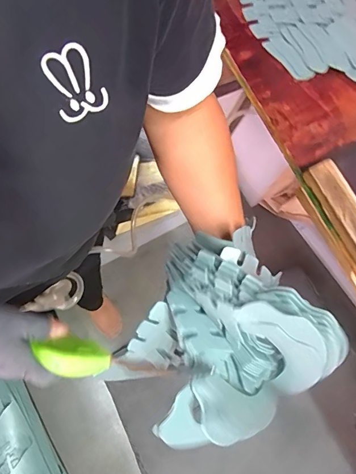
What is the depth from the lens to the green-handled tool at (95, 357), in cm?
34.8
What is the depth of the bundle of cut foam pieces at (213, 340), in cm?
36.4
